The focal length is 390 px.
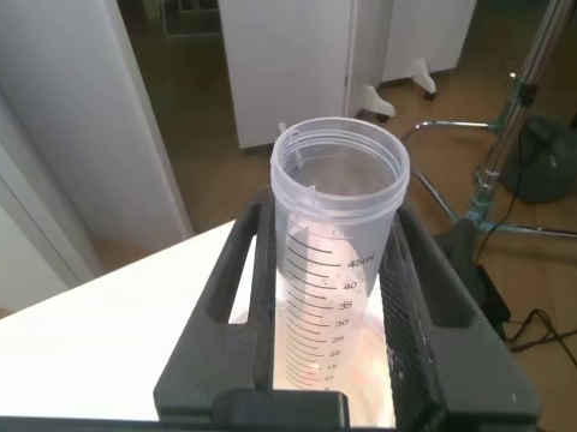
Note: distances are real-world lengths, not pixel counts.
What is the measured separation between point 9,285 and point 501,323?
1156mm

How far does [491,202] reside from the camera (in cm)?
90.1

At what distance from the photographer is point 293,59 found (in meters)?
1.199

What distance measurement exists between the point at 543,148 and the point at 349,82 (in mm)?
625

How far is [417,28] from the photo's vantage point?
60.71 inches

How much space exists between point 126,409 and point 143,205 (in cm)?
84.4

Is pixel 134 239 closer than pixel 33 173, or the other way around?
pixel 33 173

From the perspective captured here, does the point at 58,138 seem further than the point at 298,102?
No

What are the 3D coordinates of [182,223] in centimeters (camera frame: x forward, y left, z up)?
(105.1, 28.5, -2.1)

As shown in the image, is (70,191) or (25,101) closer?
(25,101)

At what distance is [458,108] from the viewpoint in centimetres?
157.5

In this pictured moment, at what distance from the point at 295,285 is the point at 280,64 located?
1.184 m

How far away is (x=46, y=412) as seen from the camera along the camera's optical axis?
0.211 m

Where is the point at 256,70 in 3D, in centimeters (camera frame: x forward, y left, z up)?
(119.7, 9.7, 44.6)

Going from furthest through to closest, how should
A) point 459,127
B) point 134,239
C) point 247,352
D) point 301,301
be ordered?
point 459,127
point 134,239
point 301,301
point 247,352

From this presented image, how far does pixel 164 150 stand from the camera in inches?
35.55

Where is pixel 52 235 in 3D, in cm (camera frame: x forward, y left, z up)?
(75.2, 45.5, -3.8)

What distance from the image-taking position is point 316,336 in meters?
0.132

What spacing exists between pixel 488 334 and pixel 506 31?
2.467 m

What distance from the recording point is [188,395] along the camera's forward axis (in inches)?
2.62

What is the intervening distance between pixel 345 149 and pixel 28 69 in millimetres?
818

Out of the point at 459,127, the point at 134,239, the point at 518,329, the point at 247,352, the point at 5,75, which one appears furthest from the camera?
the point at 459,127

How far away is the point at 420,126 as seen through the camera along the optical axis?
1374 mm
